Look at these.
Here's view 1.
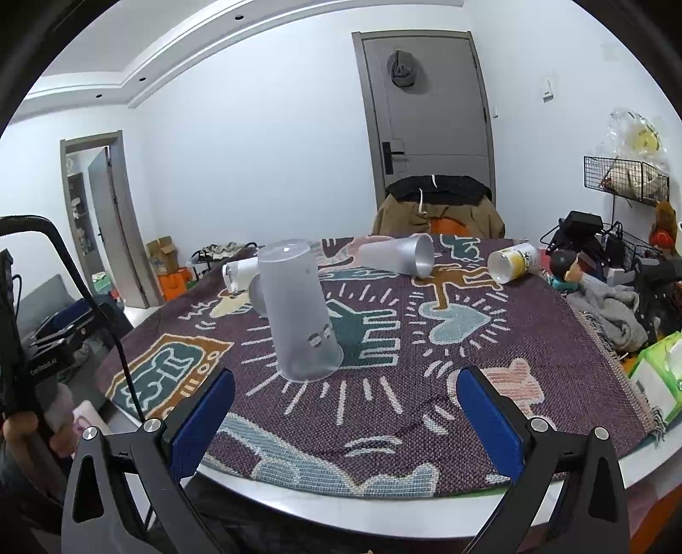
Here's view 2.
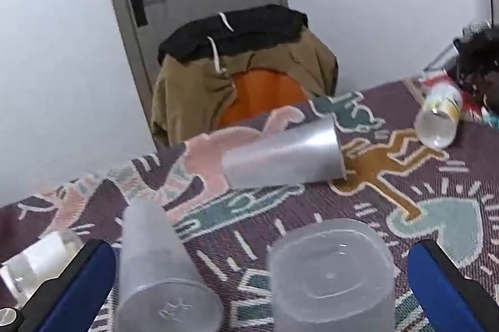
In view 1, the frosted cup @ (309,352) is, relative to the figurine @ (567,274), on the left.
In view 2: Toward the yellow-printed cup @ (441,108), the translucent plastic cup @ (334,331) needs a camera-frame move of 9 inches to the right, 5 inches up and 13 inches forward.
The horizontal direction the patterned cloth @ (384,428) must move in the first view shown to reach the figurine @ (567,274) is right.
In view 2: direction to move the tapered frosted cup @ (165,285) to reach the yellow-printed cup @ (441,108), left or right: right
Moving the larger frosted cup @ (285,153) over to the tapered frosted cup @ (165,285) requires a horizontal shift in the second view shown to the left.
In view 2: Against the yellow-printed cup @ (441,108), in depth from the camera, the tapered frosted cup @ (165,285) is closer.
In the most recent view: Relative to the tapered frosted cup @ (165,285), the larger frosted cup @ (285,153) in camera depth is farther.
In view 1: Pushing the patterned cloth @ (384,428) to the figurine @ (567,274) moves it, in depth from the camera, farther
